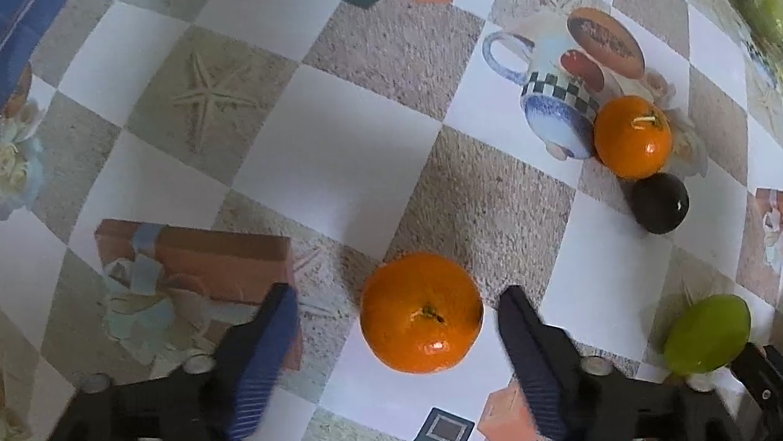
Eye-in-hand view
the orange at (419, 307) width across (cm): 3.8
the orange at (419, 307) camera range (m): 0.106
